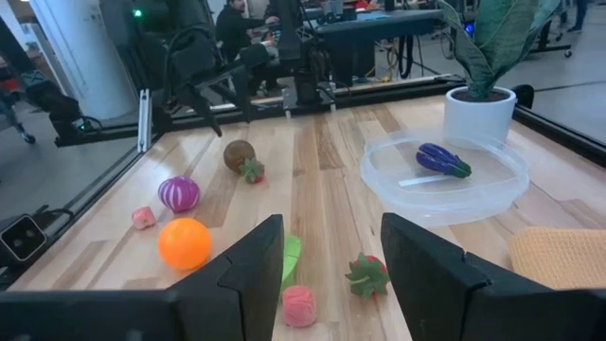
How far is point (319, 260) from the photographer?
31.6 cm

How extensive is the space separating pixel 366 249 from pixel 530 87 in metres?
0.53

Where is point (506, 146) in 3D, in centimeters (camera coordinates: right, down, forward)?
(30.8, -4.1, 46.6)

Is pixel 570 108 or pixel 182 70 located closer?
pixel 182 70

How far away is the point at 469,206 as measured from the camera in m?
0.30

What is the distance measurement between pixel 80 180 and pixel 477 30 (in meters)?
0.71

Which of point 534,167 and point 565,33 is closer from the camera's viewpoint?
point 534,167

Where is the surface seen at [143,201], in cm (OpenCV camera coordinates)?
(-24.8, 4.4, 47.2)

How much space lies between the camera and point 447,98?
480mm

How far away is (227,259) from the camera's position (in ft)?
0.23

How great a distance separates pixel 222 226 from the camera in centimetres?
38.7

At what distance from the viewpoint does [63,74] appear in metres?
3.54

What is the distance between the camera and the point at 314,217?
1.245ft

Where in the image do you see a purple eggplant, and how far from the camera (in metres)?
(442, 160), 0.400 metres

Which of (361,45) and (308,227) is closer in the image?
(308,227)

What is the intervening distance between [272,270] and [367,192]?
34.2 centimetres

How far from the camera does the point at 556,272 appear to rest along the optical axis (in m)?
0.23

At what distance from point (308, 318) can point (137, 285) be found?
0.19 metres
